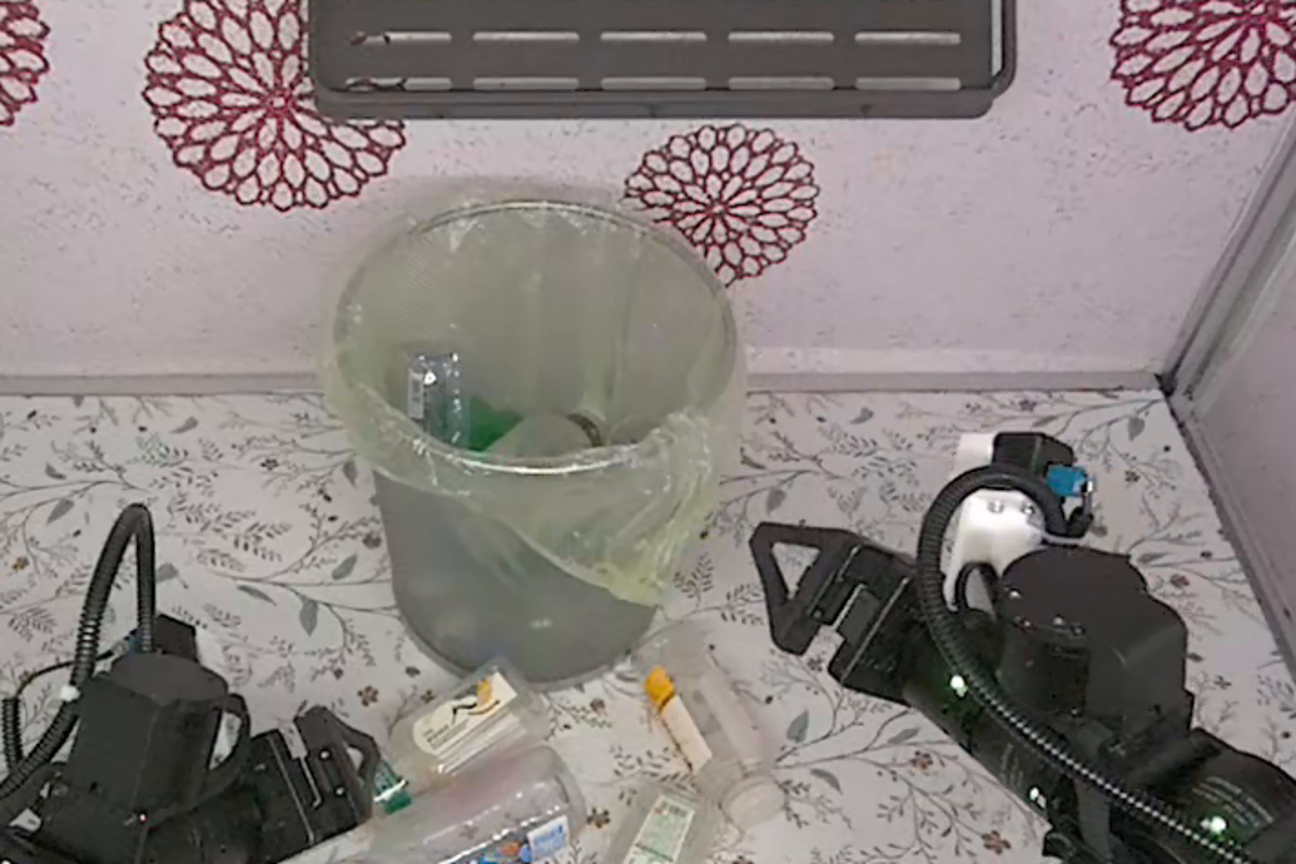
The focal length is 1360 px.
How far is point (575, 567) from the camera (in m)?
0.866
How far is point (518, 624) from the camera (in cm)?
102.5
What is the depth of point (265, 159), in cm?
110.2
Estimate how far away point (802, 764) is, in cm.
99.3
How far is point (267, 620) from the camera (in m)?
1.077
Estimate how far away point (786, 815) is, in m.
0.960
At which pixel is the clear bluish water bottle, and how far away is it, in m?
(436, 381), 0.937 m
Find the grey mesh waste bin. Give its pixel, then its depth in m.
(536, 389), 1.056 m
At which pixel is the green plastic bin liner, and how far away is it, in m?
(565, 380), 1.054 m
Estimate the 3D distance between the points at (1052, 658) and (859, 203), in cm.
69.7
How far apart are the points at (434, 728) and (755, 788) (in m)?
0.226
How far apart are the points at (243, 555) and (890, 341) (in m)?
0.626
